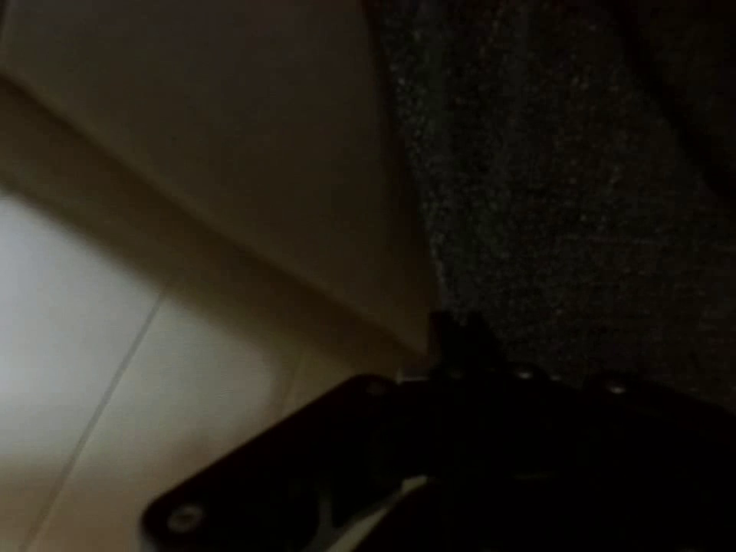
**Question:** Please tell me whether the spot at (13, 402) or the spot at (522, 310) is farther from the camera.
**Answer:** The spot at (13, 402).

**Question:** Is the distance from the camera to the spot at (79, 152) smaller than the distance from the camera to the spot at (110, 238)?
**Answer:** Yes.

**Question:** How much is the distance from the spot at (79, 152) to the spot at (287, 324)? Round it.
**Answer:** 0.12 meters.

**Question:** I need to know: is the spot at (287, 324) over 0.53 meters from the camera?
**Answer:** No.

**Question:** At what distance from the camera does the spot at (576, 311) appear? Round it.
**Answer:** 0.16 meters.

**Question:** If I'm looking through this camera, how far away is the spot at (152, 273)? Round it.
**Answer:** 0.26 meters.

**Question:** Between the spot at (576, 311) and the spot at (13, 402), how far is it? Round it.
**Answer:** 0.21 meters.

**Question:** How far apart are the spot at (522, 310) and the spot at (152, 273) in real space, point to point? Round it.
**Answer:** 0.18 meters.

